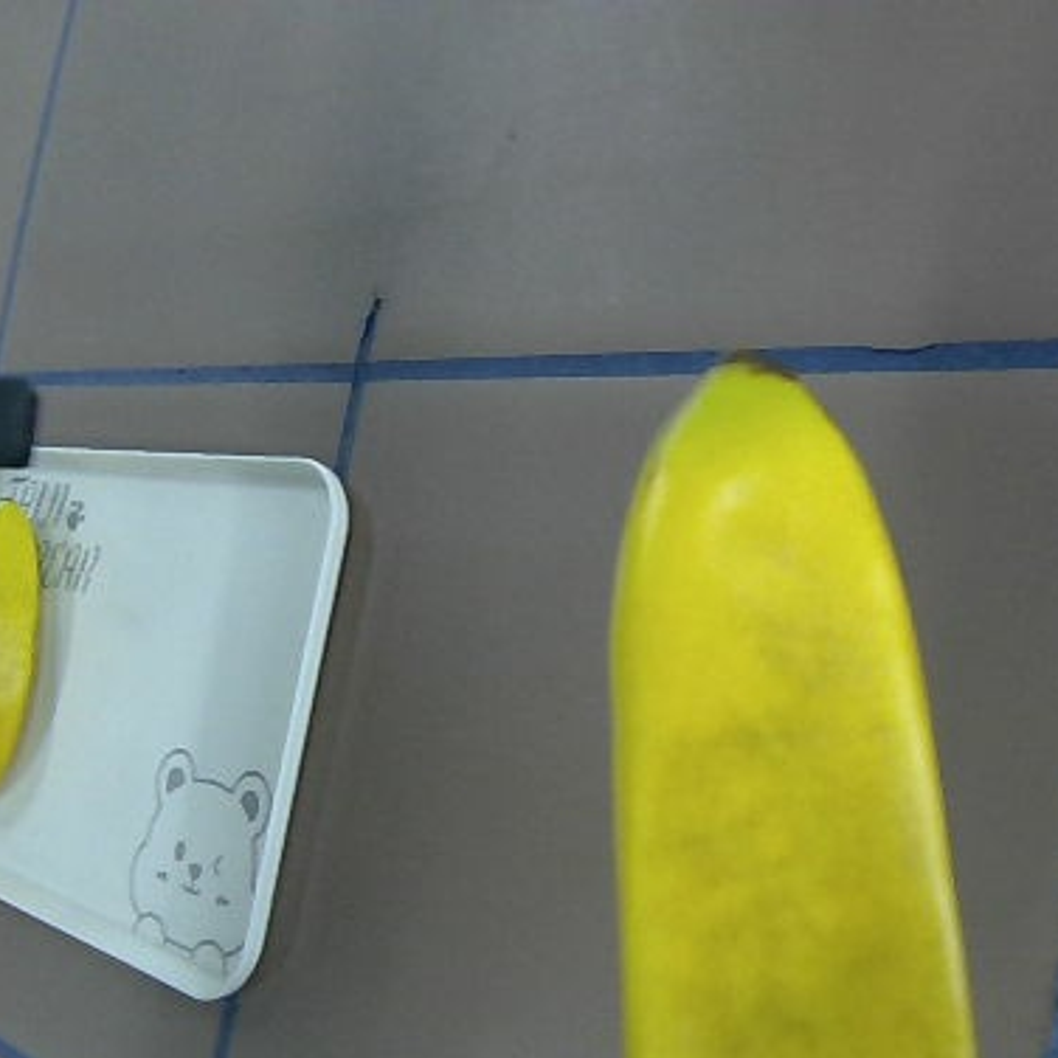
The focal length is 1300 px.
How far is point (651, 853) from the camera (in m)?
0.130
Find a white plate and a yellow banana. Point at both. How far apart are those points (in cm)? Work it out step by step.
White plate: at (161, 707), depth ≈ 70.0 cm
Yellow banana: at (792, 901), depth ≈ 12.6 cm
Gap in the image plane ≈ 29.6 cm
Depth gap = 70.0 − 12.6 = 57.4 cm
Total distance = √(gap in the image plane² + depth gap²) = √(29.6² + 57.4²) = 64.6 cm
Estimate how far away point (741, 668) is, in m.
0.130
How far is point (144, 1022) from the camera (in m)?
0.668
